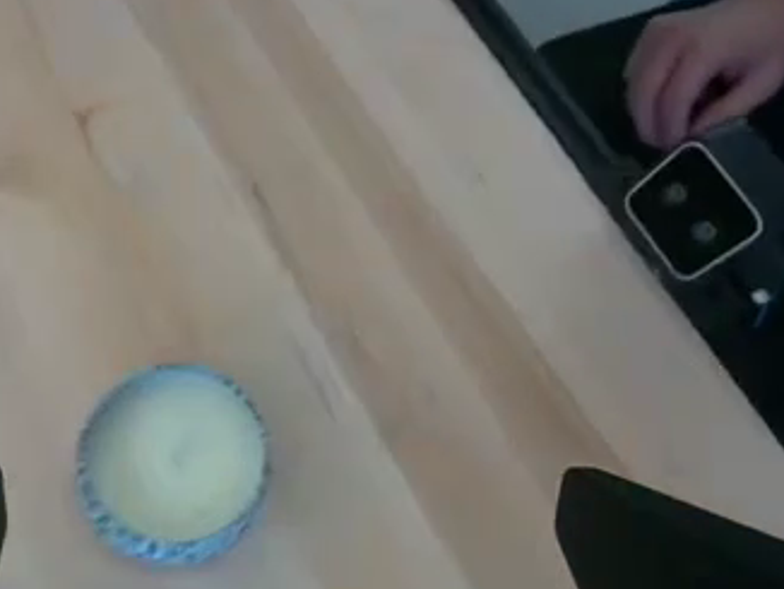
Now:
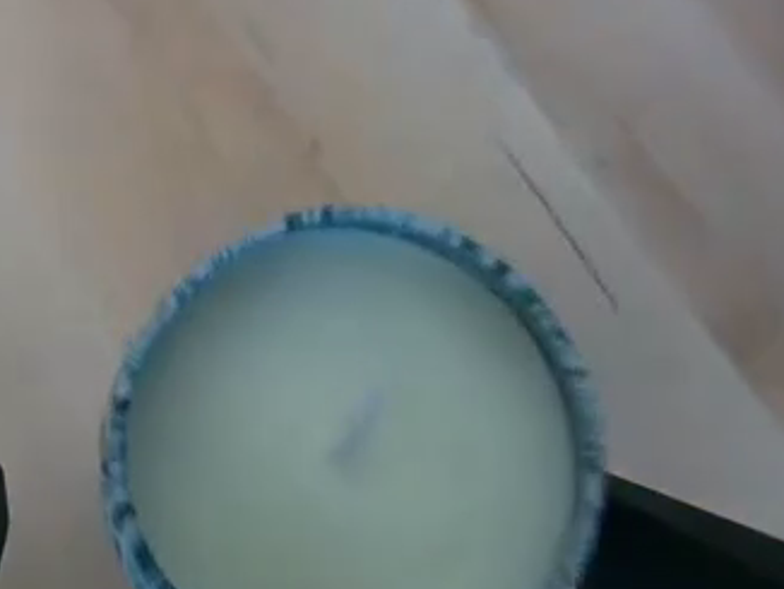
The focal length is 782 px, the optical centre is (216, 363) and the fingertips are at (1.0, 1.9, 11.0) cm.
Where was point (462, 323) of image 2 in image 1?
[222, 407]
